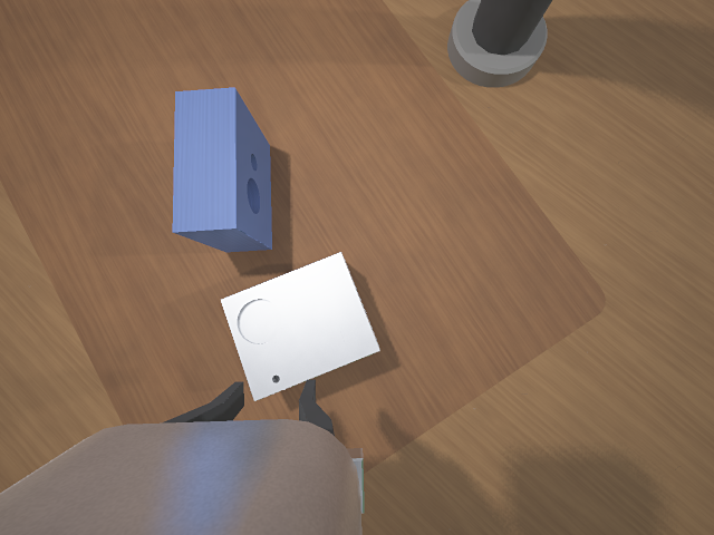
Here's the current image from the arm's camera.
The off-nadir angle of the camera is 7°.
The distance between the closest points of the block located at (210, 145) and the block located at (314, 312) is 3.7 centimeters.
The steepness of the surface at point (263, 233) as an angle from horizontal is 90°.
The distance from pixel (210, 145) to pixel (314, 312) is 14.1 centimeters.
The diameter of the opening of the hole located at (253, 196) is 2.9 centimeters.
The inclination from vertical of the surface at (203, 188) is 90°.
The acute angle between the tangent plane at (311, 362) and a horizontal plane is 0°.
